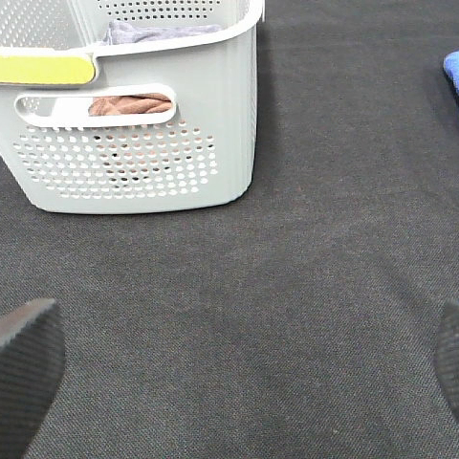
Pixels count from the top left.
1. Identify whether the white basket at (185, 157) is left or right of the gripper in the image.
Left
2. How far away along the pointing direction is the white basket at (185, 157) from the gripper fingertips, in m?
0.269 metres
